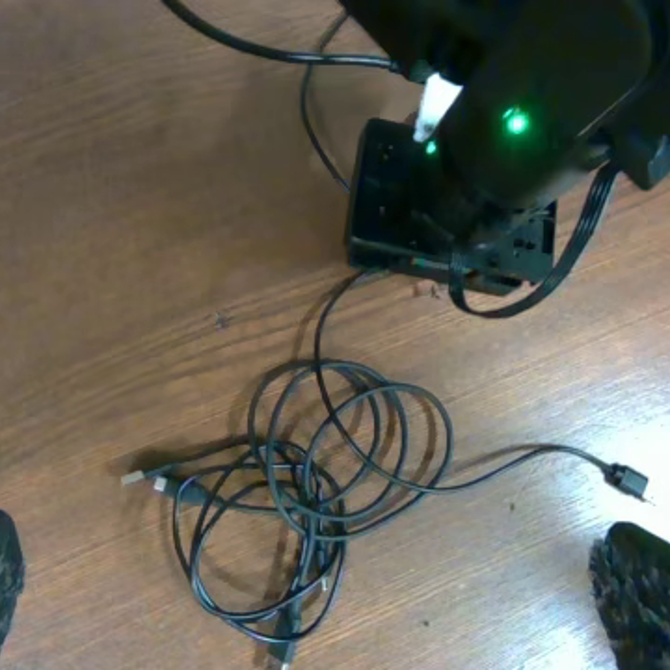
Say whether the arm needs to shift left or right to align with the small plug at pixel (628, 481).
Right.
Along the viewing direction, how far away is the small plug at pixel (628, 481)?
Approximately 38.7 centimetres.
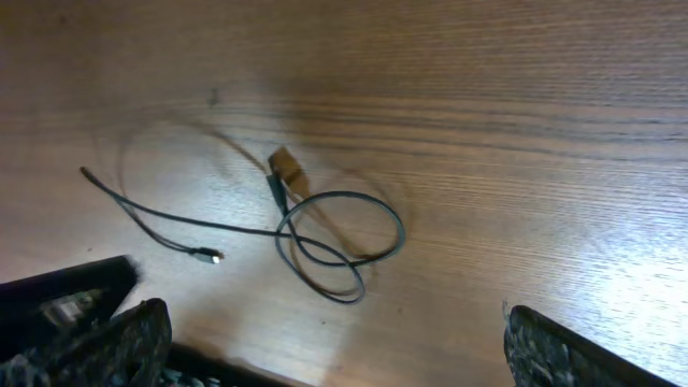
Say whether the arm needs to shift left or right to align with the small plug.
Left.
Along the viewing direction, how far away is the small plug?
Approximately 37.0 centimetres.
